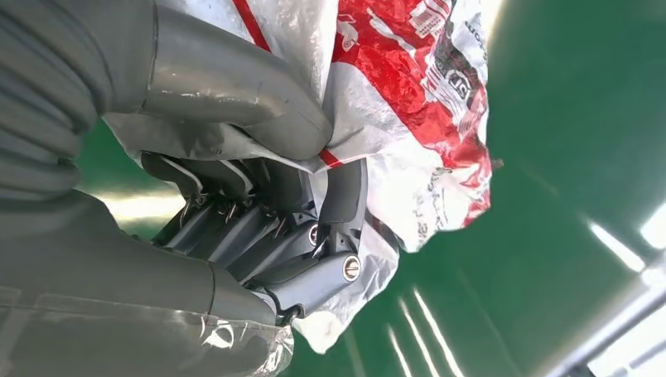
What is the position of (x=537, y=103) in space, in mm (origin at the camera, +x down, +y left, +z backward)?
(-65, -156, -274)

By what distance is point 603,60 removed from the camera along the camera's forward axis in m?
0.268

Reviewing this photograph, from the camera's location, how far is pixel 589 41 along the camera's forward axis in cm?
26.2

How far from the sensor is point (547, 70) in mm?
266

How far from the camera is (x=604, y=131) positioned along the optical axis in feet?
0.940

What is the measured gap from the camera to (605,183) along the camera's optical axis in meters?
0.302

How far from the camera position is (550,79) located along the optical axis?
0.268 metres

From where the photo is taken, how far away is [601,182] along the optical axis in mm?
301

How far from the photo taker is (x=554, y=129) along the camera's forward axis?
28.2 centimetres

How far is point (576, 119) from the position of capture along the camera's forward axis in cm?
28.1
